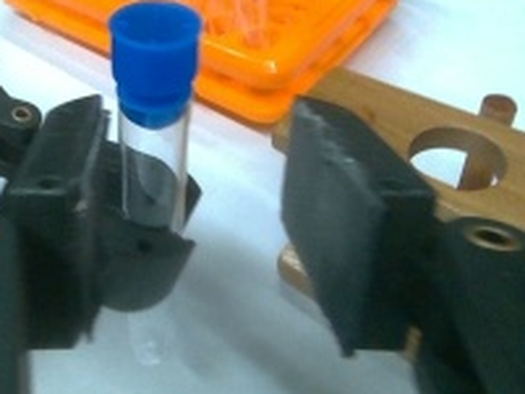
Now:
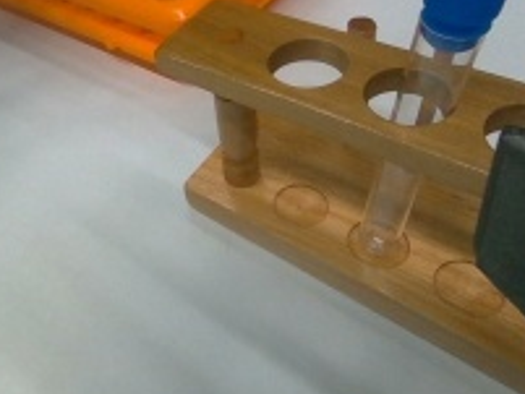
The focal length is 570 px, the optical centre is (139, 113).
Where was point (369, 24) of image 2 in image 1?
[509, 104]
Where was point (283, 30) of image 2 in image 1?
[421, 113]
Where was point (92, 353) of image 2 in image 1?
out of view
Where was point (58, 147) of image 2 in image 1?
hidden
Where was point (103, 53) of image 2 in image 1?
hidden
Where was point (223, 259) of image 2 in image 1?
[321, 344]
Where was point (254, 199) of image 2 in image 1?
hidden
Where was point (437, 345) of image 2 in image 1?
out of view
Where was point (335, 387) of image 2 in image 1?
out of view
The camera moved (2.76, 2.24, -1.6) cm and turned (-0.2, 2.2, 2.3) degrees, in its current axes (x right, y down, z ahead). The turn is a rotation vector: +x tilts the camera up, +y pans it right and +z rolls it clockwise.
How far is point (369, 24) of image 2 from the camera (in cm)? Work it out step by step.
Match in image 1: (509, 104)
Lens distortion: small
With the camera's turn undone = (509, 104) rotated by (0.2, -2.2, -2.3) degrees = (478, 88)
Shift in x = 478 − 369 = 109 px
Pixels from centre = 478 − 139 = 339 px
Depth = (focal length × move right − pixels from centre × move ahead) / shift = (570 × 2.76 − 339 × (-1.6)) / 109 = (1573.2 − (-542.4)) / 109 = 2115.6 / 109 = 19.4 cm
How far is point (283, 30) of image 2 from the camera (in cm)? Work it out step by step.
Match in image 1: (421, 113)
Lens distortion: small
With the camera's turn undone = (421, 113) rotated by (0.2, -2.2, -2.3) degrees = (394, 100)
Shift in x = 394 − 283 = 111 px
Pixels from centre = 394 − 139 = 255 px
Depth = (focal length × move right − pixels from centre × move ahead) / shift = (570 × 2.76 − 255 × (-1.6)) / 111 = (1573.2 − (-408)) / 111 = 1981.2 / 111 = 17.8 cm
